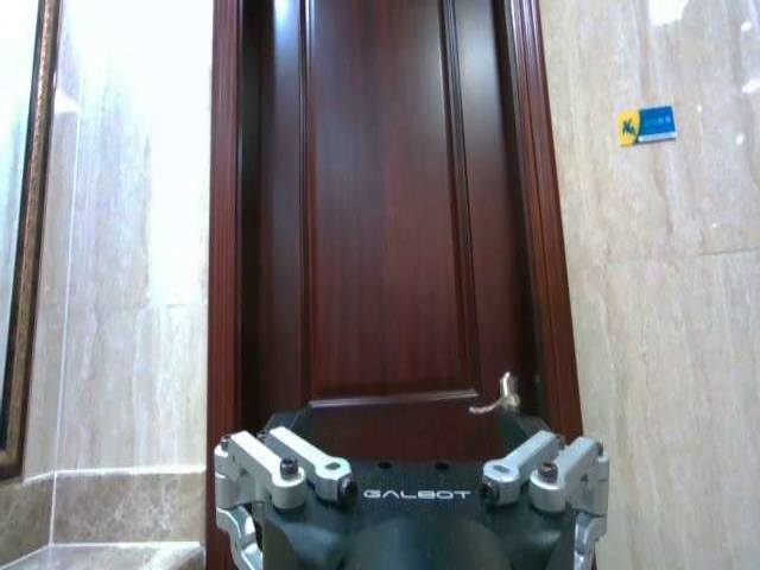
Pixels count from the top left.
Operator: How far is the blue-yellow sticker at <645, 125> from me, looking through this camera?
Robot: 88.6 centimetres.
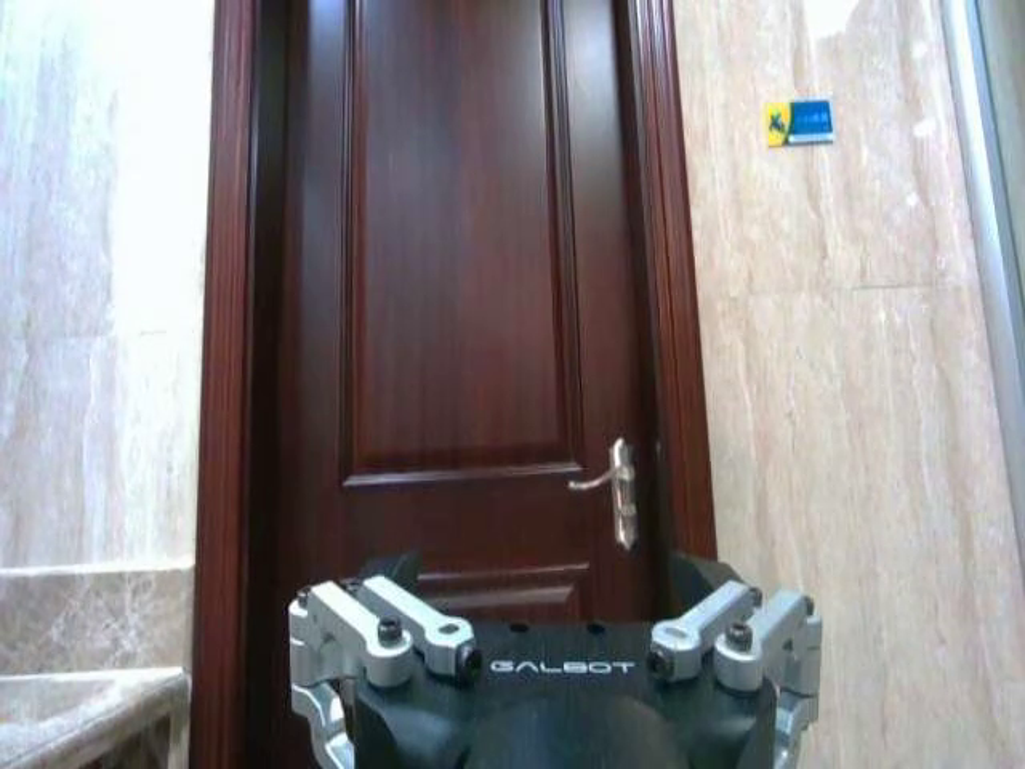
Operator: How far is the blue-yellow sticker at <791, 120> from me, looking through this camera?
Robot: 93.3 centimetres.
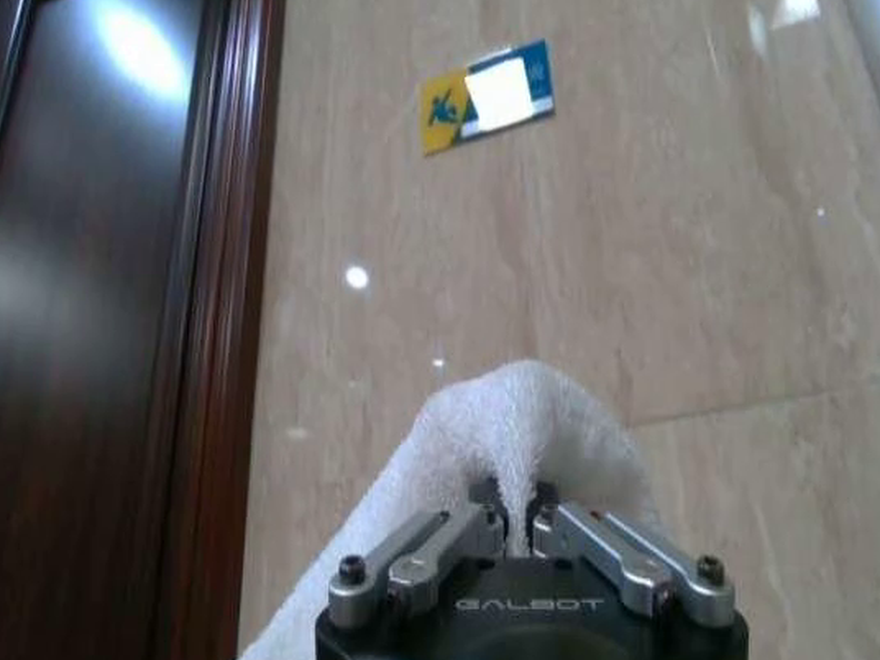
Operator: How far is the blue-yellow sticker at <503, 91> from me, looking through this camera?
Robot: 47.6 centimetres.
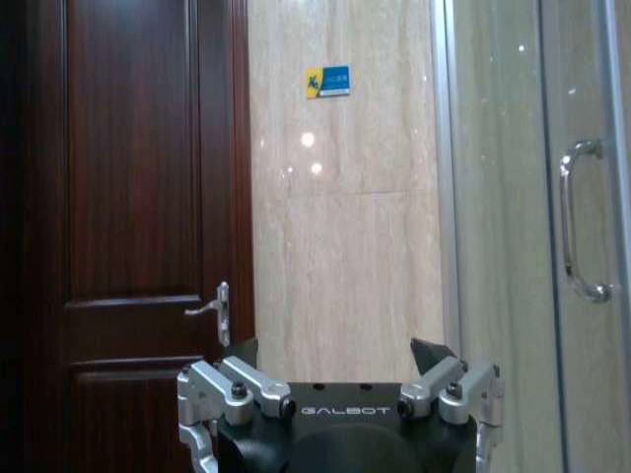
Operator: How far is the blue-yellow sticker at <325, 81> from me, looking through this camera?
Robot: 88.3 centimetres.
